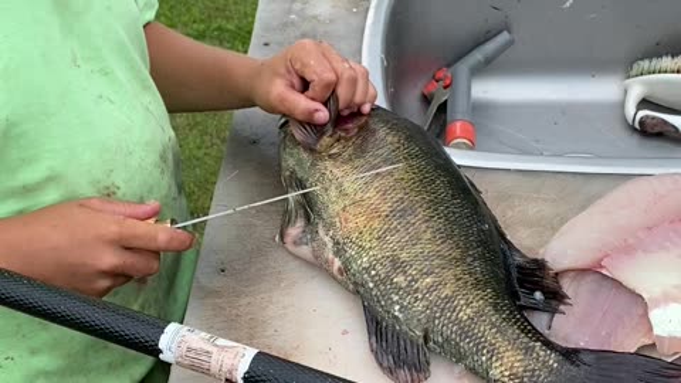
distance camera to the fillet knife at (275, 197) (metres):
1.30
